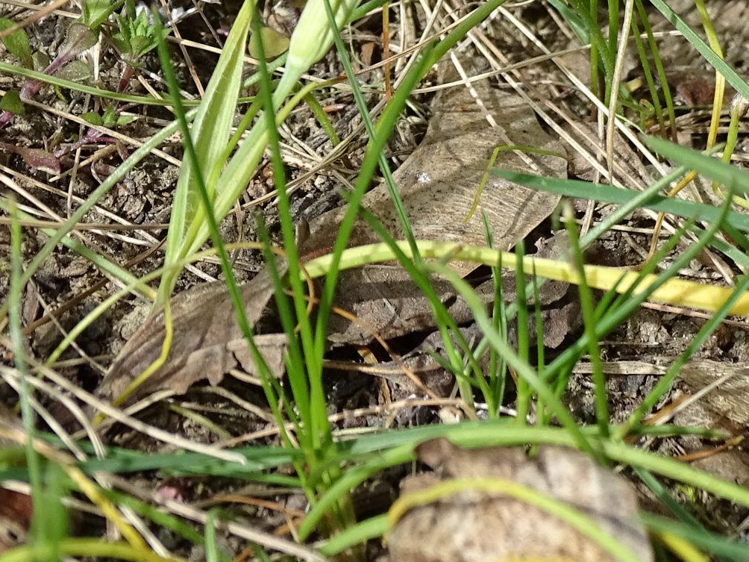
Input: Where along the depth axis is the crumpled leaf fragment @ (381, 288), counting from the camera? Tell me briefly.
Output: 18.5 centimetres or so.
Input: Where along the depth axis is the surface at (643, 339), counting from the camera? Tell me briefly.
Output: 18.7 centimetres or so.
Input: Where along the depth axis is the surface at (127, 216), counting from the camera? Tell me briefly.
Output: 19.0 centimetres or so.
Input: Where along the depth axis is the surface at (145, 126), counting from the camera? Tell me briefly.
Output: 19.6 centimetres or so.
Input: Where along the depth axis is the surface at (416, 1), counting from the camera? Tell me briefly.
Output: 20.7 centimetres or so.
